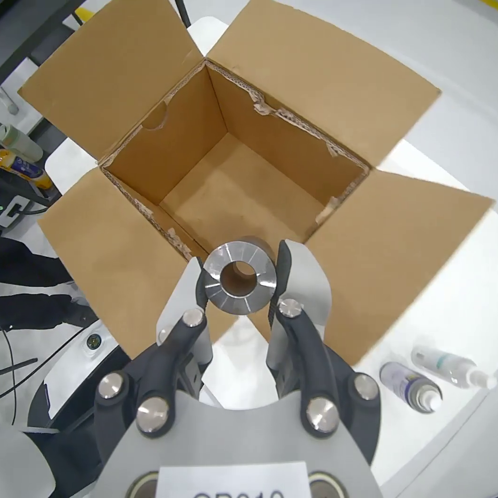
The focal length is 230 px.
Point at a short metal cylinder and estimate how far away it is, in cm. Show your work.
Position in the image: (237, 296)
Endpoints: (233, 241), (246, 314)
Span in pixels = √((246 − 233)² + (314 − 241)²) = 74 px
True span ≈ 3.6 cm
Depth = focal length × true span ÷ span in pixels = 230 × 3.6 ÷ 74 = 11.2 cm
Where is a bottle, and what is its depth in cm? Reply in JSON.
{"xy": [413, 388], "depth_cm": 28.3}
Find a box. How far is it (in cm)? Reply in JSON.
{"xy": [266, 137], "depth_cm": 39.0}
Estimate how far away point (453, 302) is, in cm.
37.1
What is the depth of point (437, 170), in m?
0.41
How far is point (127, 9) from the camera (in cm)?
25.4
